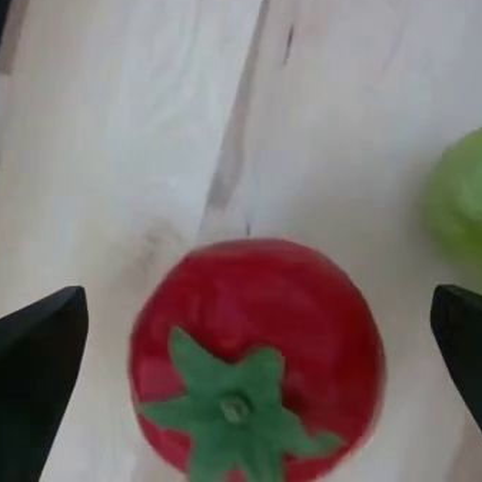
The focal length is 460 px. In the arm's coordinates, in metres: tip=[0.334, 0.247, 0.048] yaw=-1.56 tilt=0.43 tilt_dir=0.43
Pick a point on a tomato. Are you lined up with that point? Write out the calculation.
Tomato: at (253, 356)
Where the gripper would land: (260, 310)
Error right in the image ≈ 0.000 m
Error up in the image ≈ -0.009 m
Image right, in the arm's axes = (cos(yaw), sin(yaw)) = (cos(-1.56), sin(-1.56)) = (0.011, -1.000)
Image up, in the arm's axes = (-sin(yaw), cos(yaw)) = (1.000, 0.011)
Move = error right · image right + error up · image up = 0.000 · (0.011, -1.000) + (-0.009) · (1.000, 0.011) = (-0.009, 0.000) m
Target = tip + move = (0.334, 0.247) + (-0.009, 0.000) = (0.325, 0.247) m
Length of the move = √((-0.009)² + 0.000²) = 0.009 m
Lined up (within 0.02 m)? 0.009 < 0.02, so yes
